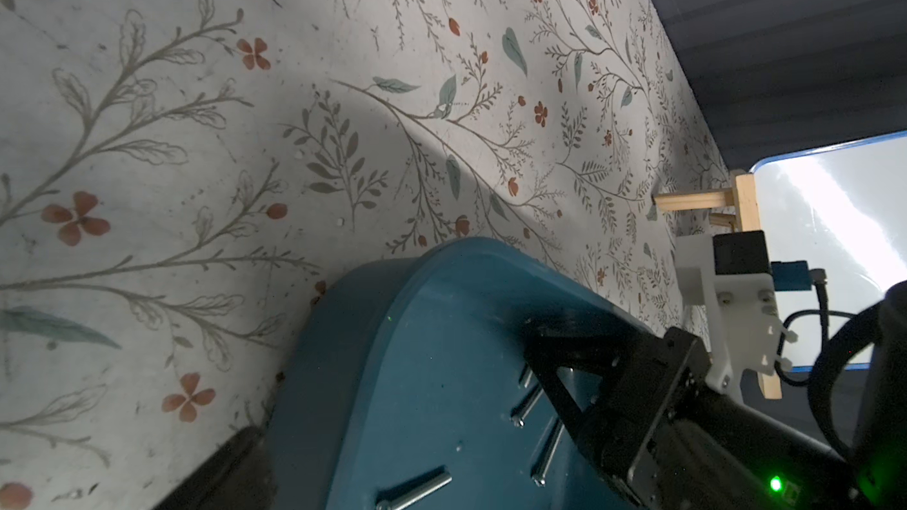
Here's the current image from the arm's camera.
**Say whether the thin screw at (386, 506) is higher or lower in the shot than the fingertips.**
lower

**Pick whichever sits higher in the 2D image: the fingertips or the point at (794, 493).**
the fingertips

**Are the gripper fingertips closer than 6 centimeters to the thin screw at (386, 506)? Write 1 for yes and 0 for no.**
0

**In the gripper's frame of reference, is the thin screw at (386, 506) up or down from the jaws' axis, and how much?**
10.4 centimeters down

